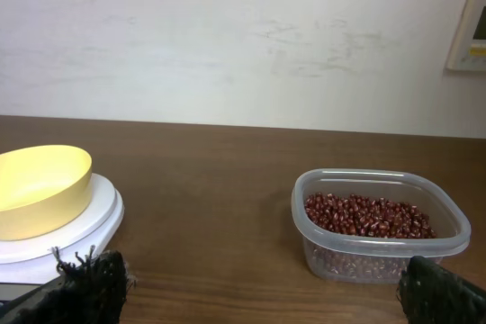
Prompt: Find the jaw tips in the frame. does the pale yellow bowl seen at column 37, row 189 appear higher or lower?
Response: Higher

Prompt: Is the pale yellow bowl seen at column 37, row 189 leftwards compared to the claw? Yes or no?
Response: Yes

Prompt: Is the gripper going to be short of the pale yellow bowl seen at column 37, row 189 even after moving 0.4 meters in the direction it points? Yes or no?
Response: No

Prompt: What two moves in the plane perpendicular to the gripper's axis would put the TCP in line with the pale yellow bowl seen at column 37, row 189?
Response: Left by 0.267 meters / down by 0.096 meters

